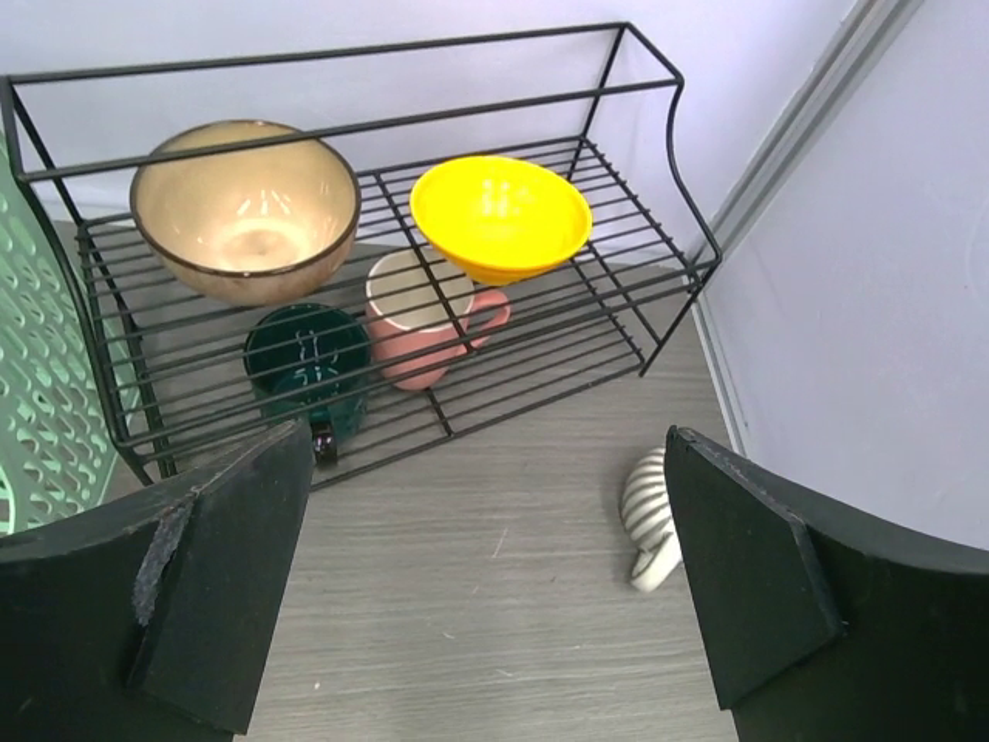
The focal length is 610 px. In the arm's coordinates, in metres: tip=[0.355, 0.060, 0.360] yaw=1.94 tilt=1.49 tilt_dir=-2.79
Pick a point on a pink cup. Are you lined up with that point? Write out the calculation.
Pink cup: at (407, 316)
Spot straight below the gripper: (412, 670)
Error right in the image ≈ -0.028 m
Error up in the image ≈ 0.224 m
Image right, in the arm's axes = (cos(yaw), sin(yaw)) = (cos(1.94), sin(1.94)) = (-0.361, 0.933)
Image up, in the arm's axes = (-sin(yaw), cos(yaw)) = (-0.933, -0.361)
Move = error right * image right + error up * image up = -0.028 * (-0.361, 0.933) + 0.224 * (-0.933, -0.361) = (-0.199, -0.107) m
New position = tip + move = (0.355, 0.060) + (-0.199, -0.107) = (0.156, -0.047) m
Length of the move = sqrt((-0.199)^2 + (-0.107)^2) = 0.226 m
Lined up (within 0.02 m)? 0.226 >= 0.02, so no
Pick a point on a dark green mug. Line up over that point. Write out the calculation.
Dark green mug: at (306, 343)
Spot straight below the gripper: (412, 670)
Error right in the image ≈ -0.103 m
Error up in the image ≈ 0.211 m
Image right, in the arm's axes = (cos(yaw), sin(yaw)) = (cos(1.94), sin(1.94)) = (-0.361, 0.933)
Image up, in the arm's axes = (-sin(yaw), cos(yaw)) = (-0.933, -0.361)
Move = error right * image right + error up * image up = -0.103 * (-0.361, 0.933) + 0.211 * (-0.933, -0.361) = (-0.160, -0.172) m
New position = tip + move = (0.355, 0.060) + (-0.160, -0.172) = (0.195, -0.112) m
Length of the move = sqrt((-0.160)^2 + (-0.172)^2) = 0.235 m
Lined up to begin with (within 0.02 m)? 0.235 >= 0.02, so no
